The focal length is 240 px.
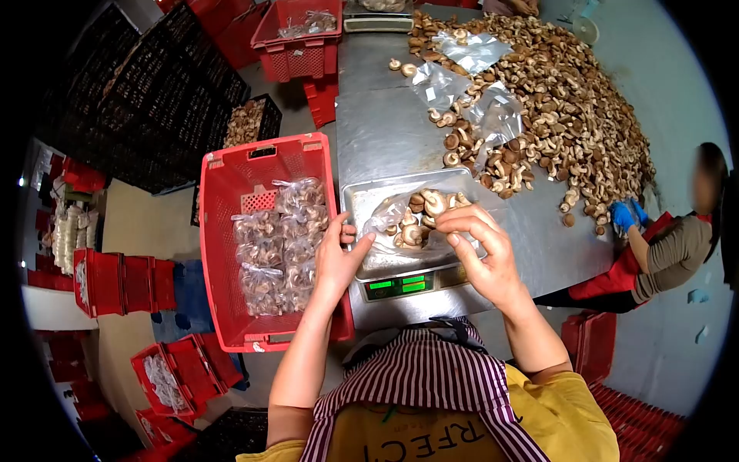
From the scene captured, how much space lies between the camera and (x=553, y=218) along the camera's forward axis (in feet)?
2.171

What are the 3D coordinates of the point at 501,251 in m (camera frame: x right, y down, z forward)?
(0.139, 0.024, 0.243)

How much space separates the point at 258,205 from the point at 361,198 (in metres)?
0.565

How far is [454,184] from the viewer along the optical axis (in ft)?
1.706

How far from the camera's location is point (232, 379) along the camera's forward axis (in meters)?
1.071

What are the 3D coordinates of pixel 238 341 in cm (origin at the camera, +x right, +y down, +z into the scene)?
(-44.1, 34.5, 58.7)

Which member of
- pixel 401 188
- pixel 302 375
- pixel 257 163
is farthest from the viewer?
pixel 257 163

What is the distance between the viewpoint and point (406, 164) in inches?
28.07

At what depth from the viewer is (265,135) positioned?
1483 mm

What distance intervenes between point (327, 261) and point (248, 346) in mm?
453

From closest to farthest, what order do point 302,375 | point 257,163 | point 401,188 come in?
point 302,375 < point 401,188 < point 257,163

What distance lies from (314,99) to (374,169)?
100.4cm

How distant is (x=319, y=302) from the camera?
1.135ft

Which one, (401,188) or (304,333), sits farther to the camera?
(401,188)

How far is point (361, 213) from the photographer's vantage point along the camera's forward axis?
1.898 feet

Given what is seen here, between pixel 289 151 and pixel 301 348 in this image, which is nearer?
pixel 301 348

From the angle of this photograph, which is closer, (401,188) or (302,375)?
(302,375)

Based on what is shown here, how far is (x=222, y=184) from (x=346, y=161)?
443mm

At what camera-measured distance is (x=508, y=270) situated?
0.246 metres

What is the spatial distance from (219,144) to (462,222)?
1837 millimetres

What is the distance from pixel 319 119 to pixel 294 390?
5.476ft

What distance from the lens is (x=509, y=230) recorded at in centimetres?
66.8

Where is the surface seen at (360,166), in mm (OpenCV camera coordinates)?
(-56, -203, 723)
